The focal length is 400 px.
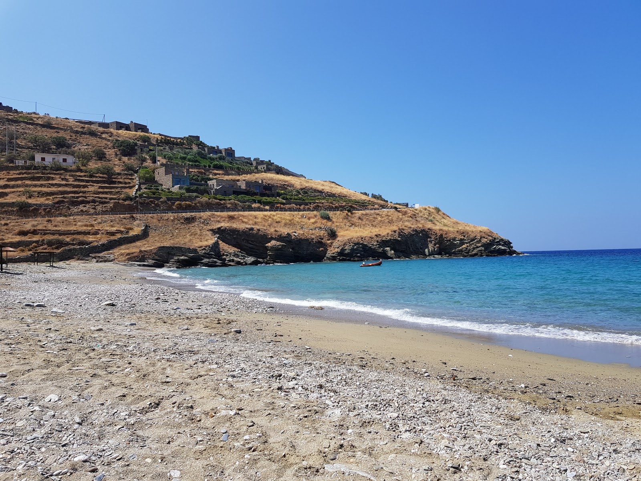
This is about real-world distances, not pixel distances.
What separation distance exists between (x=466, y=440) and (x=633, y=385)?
197 inches

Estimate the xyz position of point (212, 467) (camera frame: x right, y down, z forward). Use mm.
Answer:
(-1117, 2343, 4113)

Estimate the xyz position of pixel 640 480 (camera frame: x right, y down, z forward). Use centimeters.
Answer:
(339, 254, 422)

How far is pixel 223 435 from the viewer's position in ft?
15.7

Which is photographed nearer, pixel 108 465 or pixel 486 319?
pixel 108 465

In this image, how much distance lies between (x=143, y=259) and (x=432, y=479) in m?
46.1

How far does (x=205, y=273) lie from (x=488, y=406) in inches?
1443

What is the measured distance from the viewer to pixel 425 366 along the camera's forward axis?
8.66m

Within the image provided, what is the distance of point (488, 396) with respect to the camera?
684 centimetres

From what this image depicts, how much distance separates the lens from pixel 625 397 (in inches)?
277

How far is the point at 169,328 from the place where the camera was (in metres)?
11.3

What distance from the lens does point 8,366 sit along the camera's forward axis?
6.52 metres

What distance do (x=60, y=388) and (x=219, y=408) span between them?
2.44 meters

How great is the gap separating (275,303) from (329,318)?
4.57 meters

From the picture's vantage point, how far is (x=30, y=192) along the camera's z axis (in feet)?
181

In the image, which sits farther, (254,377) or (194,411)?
(254,377)

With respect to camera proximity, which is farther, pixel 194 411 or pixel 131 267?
pixel 131 267

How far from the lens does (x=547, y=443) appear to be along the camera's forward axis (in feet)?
16.5

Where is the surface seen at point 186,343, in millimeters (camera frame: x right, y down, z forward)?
(-3146, 2420, 9398)

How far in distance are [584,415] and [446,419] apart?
2368 millimetres

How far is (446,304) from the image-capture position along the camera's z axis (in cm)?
1888

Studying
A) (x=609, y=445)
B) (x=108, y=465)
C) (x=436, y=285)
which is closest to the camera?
(x=108, y=465)

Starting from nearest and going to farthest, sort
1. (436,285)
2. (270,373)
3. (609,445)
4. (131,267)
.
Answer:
(609,445)
(270,373)
(436,285)
(131,267)
